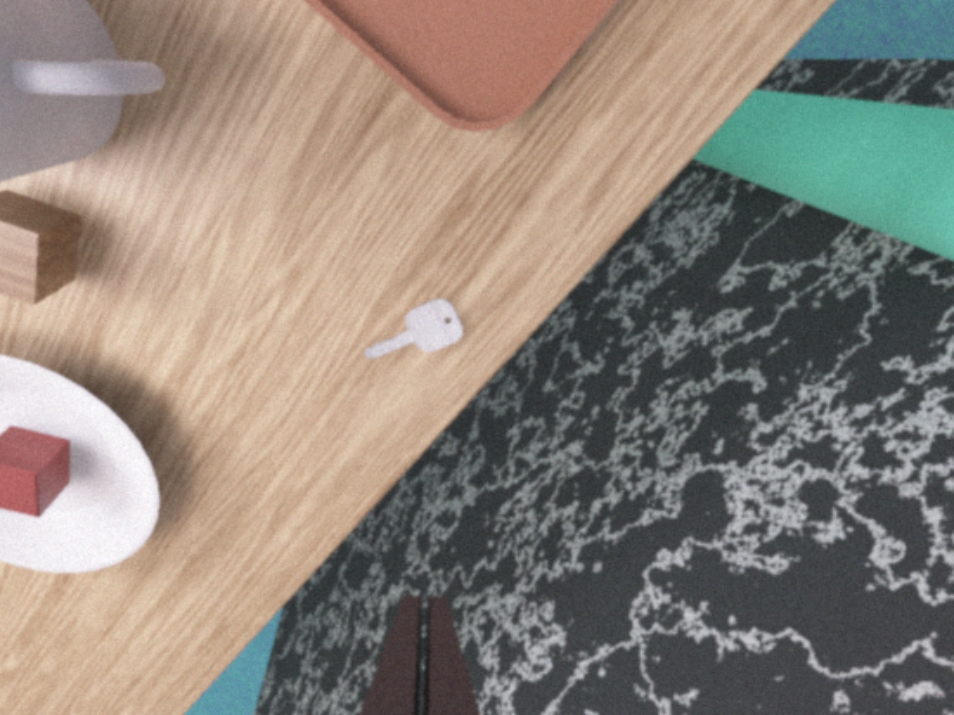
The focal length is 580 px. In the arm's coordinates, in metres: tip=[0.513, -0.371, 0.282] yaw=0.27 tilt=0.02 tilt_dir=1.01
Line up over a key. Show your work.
Key: pixel (425, 329)
Going straight down, the gripper lands at: (429, 282)
Gap right in the picture ≈ -0.002 m
Gap up in the picture ≈ -0.026 m
Picture right, in the arm's axes = (cos(yaw), sin(yaw)) = (cos(0.27), sin(0.27)) = (0.964, 0.267)
Picture up, in the arm's axes = (-sin(yaw), cos(yaw)) = (-0.267, 0.964)
Move = gap right × picture right + gap up × picture up = -0.002 × (0.964, 0.267) + (-0.026) × (-0.267, 0.964) = (0.005, -0.026) m
New position = tip + move = (0.513, -0.371) + (0.005, -0.026) = (0.518, -0.397) m
Length of the move = √(0.005² + (-0.026)²) = 0.026 m
Lined up already (within 0.02 m)? 0.026 ≥ 0.02, so no
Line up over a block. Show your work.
Block: pixel (23, 471)
Going straight down, the gripper lands at: (429, 282)
Gap right in the picture ≈ -0.230 m
Gap up in the picture ≈ -0.103 m
Picture right, in the arm's axes = (cos(yaw), sin(yaw)) = (cos(0.27), sin(0.27)) = (0.964, 0.267)
Picture up, in the arm's axes = (-sin(yaw), cos(yaw)) = (-0.267, 0.964)
Move = gap right × picture right + gap up × picture up = -0.230 × (0.964, 0.267) + (-0.103) × (-0.267, 0.964) = (-0.194, -0.161) m
New position = tip + move = (0.513, -0.371) + (-0.194, -0.161) = (0.319, -0.532) m
Length of the move = √((-0.194)² + (-0.161)²) = 0.252 m
Lined up already (within 0.02 m)? 0.252 ≥ 0.02, so no
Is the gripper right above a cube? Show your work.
Cube: pixel (16, 246)
Going straight down, the gripper lands at: (429, 282)
Gap right in the picture ≈ -0.192 m
Gap up in the picture ≈ 0.026 m
Picture right, in the arm's axes = (cos(yaw), sin(yaw)) = (cos(0.27), sin(0.27)) = (0.964, 0.267)
Picture up, in the arm's axes = (-sin(yaw), cos(yaw)) = (-0.267, 0.964)
Move = gap right × picture right + gap up × picture up = -0.192 × (0.964, 0.267) + 0.026 × (-0.267, 0.964) = (-0.192, -0.026) m
New position = tip + move = (0.513, -0.371) + (-0.192, -0.026) = (0.321, -0.397) m
Length of the move = √((-0.192)² + (-0.026)²) = 0.194 m
Lined up (within 0.02 m)? 0.194 ≥ 0.02, so no
